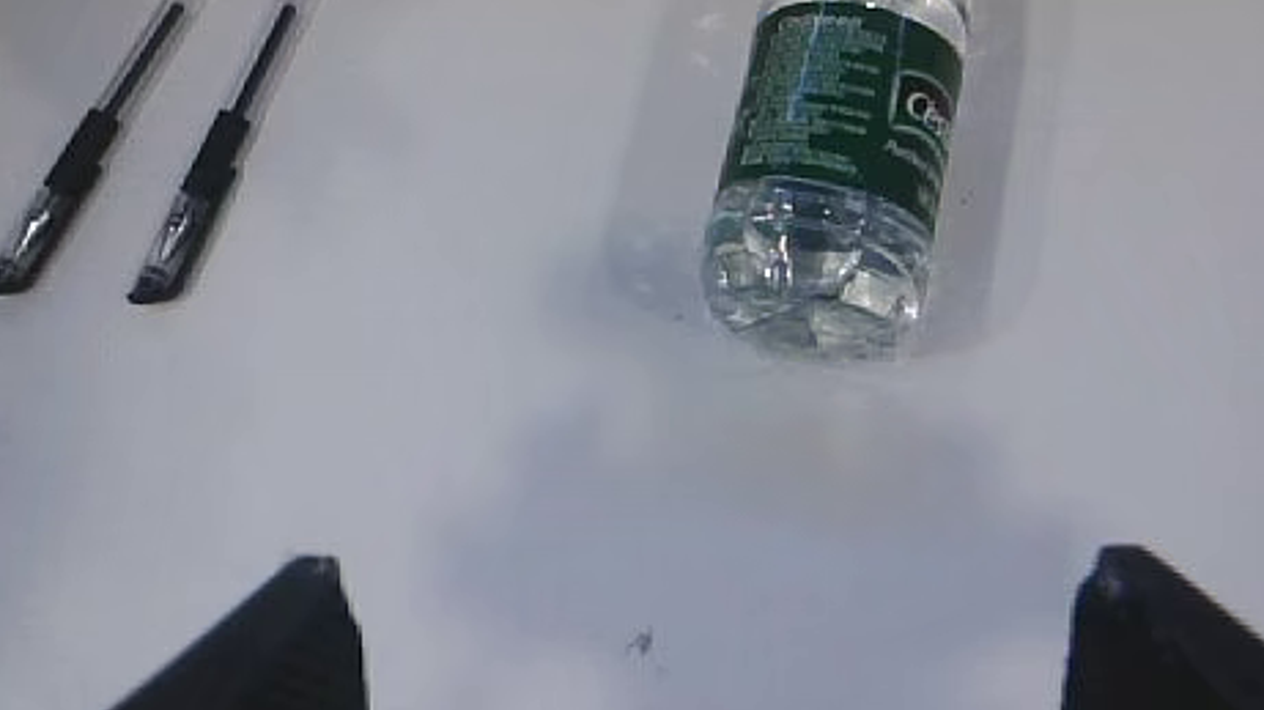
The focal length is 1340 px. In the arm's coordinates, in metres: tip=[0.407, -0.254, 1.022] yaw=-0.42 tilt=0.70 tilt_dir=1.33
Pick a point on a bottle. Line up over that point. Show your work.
Bottle: pixel (845, 119)
Where the gripper would land: (828, 646)
Gap right in the image ≈ 0.011 m
Gap up in the image ≈ 0.130 m
Image right, in the arm's axes = (cos(yaw), sin(yaw)) = (cos(-0.42), sin(-0.42)) = (0.913, -0.408)
Image up, in the arm's axes = (-sin(yaw), cos(yaw)) = (0.408, 0.913)
Move = gap right * image right + gap up * image up = 0.011 * (0.913, -0.408) + 0.130 * (0.408, 0.913) = (0.063, 0.114) m
Goal = tip + move = (0.407, -0.254) + (0.063, 0.114) = (0.470, -0.140) m
Length of the move = sqrt(0.063^2 + 0.114^2) = 0.130 m
Lined up already (within 0.02 m)? 0.130 >= 0.02, so no
